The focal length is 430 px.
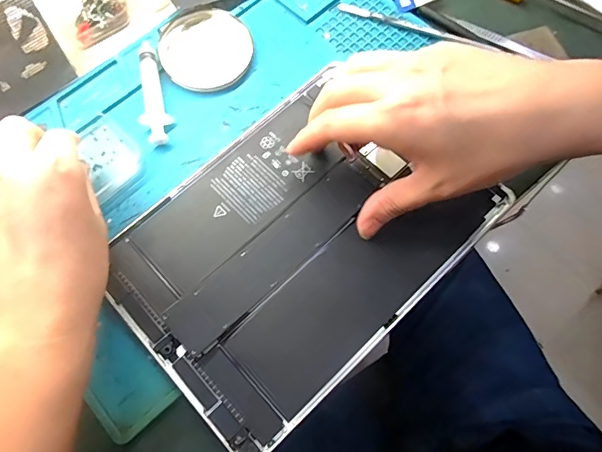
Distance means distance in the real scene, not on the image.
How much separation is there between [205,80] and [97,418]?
0.256 meters

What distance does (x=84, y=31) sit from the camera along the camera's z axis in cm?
36.1

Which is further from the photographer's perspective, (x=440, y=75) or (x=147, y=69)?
(x=147, y=69)

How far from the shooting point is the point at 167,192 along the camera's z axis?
0.309 metres

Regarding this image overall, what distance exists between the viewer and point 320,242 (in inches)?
11.58

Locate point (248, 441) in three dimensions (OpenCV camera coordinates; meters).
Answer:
(-0.031, 0.125, 0.244)

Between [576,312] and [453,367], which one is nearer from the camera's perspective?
[453,367]

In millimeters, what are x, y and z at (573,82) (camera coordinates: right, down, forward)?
(131, -69, 223)

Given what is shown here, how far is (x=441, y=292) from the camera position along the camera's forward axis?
0.565 m

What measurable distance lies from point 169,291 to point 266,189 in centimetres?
9.8

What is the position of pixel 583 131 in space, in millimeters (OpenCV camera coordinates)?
(135, -45, 222)

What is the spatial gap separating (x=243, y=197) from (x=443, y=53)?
15.2 centimetres

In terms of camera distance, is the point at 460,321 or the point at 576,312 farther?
the point at 576,312

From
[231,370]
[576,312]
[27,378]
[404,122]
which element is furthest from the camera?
[576,312]

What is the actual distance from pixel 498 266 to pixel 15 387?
108.8cm

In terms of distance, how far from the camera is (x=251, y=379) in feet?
0.852

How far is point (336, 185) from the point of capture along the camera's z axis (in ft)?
1.017

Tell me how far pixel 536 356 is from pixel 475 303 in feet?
0.308

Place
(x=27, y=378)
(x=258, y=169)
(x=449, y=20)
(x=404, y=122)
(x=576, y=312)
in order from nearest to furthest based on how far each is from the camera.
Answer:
1. (x=27, y=378)
2. (x=404, y=122)
3. (x=258, y=169)
4. (x=449, y=20)
5. (x=576, y=312)

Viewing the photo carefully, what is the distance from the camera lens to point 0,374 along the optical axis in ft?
0.593

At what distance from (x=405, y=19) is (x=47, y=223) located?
317 mm

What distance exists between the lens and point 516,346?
0.554 m

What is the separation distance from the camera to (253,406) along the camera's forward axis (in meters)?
0.254
